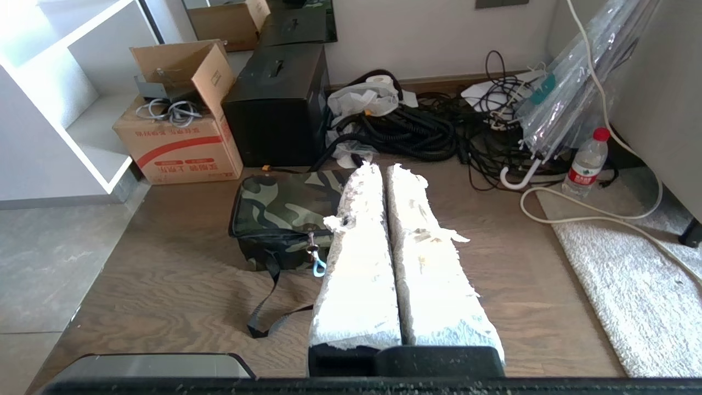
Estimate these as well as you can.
**Question:** I'd like the distance from the camera to the surface at (386, 87). Give it in mm. Use a full sentence.
**Answer:** The surface at (386, 87) has a depth from the camera of 1270 millimetres.

**Question:** How much distance lies between the surface at (180, 102) and the surface at (386, 87), point to point in mm? Use a full sentence.
**Answer:** The segment joining the surface at (180, 102) and the surface at (386, 87) has a length of 681 millimetres.

**Question:** depth of the surface at (63, 292)
Give it in mm. Use a full sentence.
**Answer:** The surface at (63, 292) lies at roughly 915 millimetres from the camera.

**Question:** As seen in the photo, which lies farther from the camera: the surface at (318, 241) or the surface at (180, 102)? Use a full sentence.
**Answer:** Depth comparison of the surface at (318, 241) and the surface at (180, 102): the farther is the surface at (180, 102).

**Question:** Depth estimate for the surface at (603, 332), please. Give it in mm. Use a full sentence.
**Answer:** The distance between the lens and the surface at (603, 332) is 718 millimetres.

**Question:** Calculate the distance from the surface at (172, 216) to the surface at (603, 332). Give it in mm. Use a full sentence.
**Answer:** The direct distance between the surface at (172, 216) and the surface at (603, 332) works out to 1143 millimetres.

**Question:** Looking at this photo, what's the depth of the surface at (600, 179) in mm? Use a full sentence.
**Answer:** The surface at (600, 179) is at a depth of 989 millimetres.

